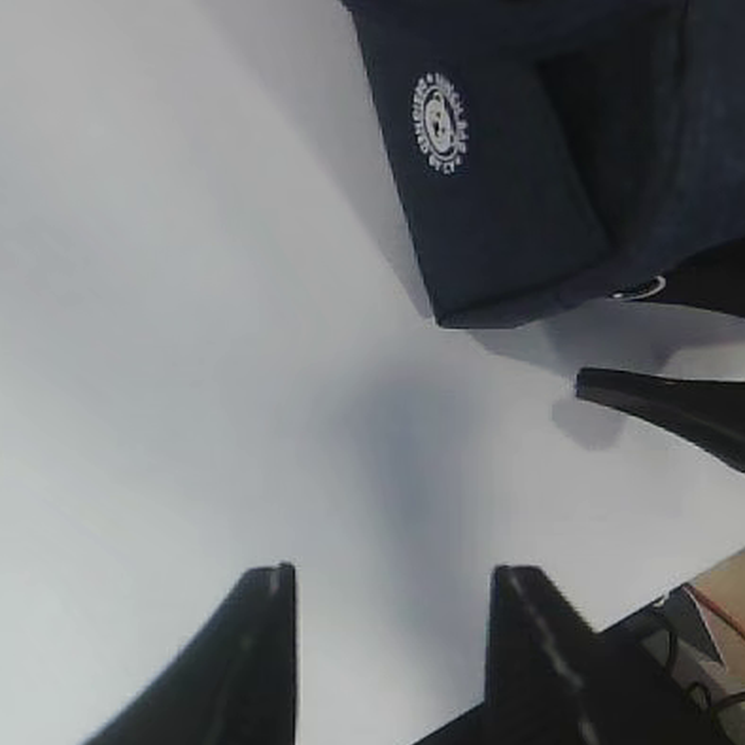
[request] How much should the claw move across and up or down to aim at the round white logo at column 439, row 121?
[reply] Right: 17 mm, up: 46 mm
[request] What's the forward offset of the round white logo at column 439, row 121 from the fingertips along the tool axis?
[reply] About 239 mm
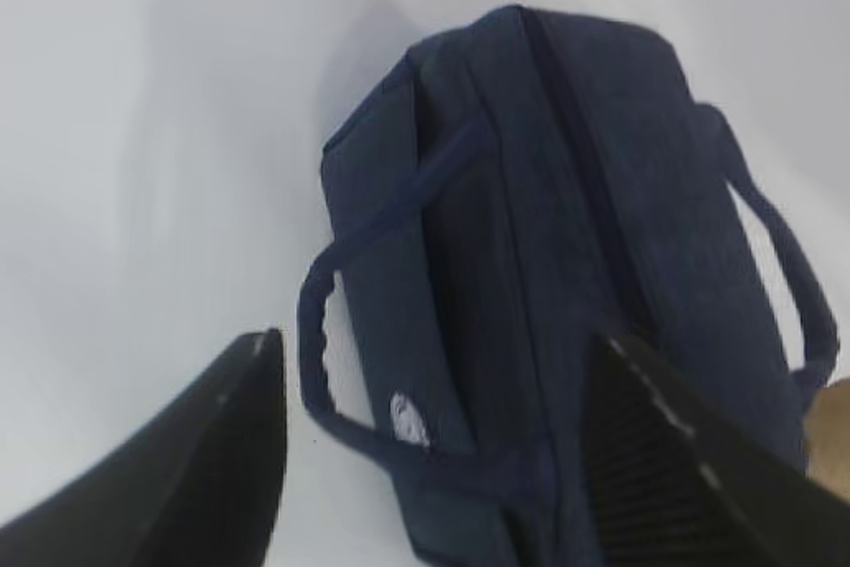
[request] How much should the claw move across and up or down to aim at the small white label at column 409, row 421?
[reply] Left: 10 mm, down: 149 mm
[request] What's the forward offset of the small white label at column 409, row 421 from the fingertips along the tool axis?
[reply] About 191 mm
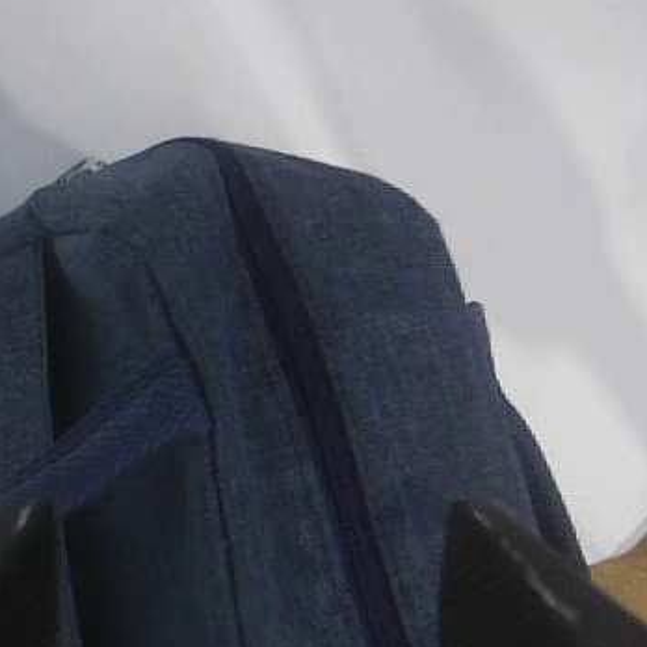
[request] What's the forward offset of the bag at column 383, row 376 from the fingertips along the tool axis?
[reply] About 98 mm
